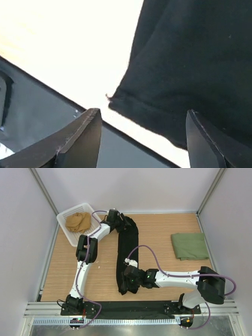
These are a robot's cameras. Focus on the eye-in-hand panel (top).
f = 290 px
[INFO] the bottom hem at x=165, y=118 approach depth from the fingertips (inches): 2
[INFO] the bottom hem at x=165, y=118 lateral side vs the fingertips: right
